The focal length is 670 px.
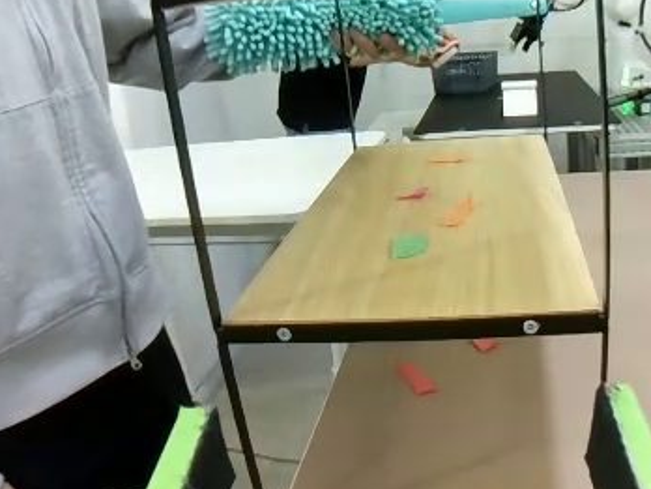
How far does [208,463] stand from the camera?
13.0 cm

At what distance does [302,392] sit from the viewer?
2.09m

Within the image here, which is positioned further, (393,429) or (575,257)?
(393,429)

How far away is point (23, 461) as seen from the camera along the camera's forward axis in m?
0.53

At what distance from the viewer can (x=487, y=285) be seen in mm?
352

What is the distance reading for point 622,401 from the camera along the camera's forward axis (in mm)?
124

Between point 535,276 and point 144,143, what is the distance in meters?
1.81

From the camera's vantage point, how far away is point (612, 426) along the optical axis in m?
0.12

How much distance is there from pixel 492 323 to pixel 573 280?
58 millimetres

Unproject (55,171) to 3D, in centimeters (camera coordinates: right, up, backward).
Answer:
(-21.9, 5.8, -51.6)

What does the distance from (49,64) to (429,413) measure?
420 mm

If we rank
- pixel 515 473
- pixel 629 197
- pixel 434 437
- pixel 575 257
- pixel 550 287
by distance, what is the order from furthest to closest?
pixel 629 197 > pixel 434 437 > pixel 515 473 > pixel 575 257 > pixel 550 287

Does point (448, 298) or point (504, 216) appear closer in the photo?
point (448, 298)

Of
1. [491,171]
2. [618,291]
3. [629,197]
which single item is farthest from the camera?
[629,197]

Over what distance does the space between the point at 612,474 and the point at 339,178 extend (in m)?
0.48

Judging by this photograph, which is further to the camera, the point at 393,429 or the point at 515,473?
the point at 393,429

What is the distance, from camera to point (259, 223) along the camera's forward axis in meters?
1.00

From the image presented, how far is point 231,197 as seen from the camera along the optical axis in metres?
1.13

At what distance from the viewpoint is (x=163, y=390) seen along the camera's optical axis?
0.70 m

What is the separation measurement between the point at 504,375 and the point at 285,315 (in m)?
0.27

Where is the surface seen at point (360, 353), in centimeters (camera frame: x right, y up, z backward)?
(3.2, -10.1, -62.2)

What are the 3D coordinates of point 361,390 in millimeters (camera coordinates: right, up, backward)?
(30, -124, -563)

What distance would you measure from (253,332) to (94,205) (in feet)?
0.92
